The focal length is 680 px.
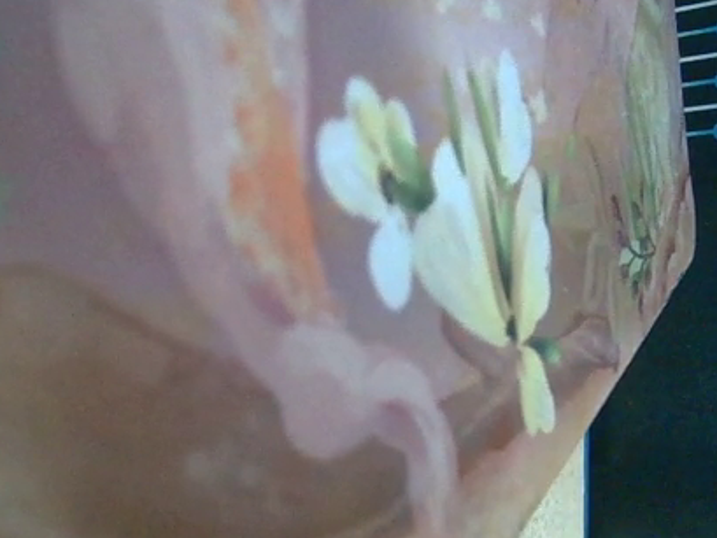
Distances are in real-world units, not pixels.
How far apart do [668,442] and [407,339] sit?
598mm

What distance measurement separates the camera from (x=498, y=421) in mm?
76

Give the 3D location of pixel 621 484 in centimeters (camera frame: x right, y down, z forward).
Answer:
(23.0, 19.0, 61.0)

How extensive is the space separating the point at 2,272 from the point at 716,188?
598 millimetres

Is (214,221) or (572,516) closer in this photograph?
(214,221)

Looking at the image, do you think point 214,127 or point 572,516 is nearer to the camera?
point 214,127

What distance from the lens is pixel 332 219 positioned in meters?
0.061

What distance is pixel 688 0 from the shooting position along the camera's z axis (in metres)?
0.553

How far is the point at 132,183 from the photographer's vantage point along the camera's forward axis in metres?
0.046

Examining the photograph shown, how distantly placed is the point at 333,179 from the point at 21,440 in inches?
1.35

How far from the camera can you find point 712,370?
1.868 feet

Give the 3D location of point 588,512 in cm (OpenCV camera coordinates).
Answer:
(20.5, 21.9, 61.8)

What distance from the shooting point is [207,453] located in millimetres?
47

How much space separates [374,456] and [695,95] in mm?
576

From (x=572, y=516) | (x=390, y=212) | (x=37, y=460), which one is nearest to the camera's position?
(x=37, y=460)

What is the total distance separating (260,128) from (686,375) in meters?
0.599

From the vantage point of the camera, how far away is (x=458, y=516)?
0.067 metres

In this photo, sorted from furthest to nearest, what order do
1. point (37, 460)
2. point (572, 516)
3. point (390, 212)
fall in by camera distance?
point (572, 516) > point (390, 212) > point (37, 460)

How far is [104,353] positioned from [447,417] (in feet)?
0.124

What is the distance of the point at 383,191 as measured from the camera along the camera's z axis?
0.066 m

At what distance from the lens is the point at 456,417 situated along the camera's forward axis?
7.0 centimetres

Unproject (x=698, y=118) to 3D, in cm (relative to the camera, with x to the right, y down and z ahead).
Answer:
(25.7, -11.3, 55.7)
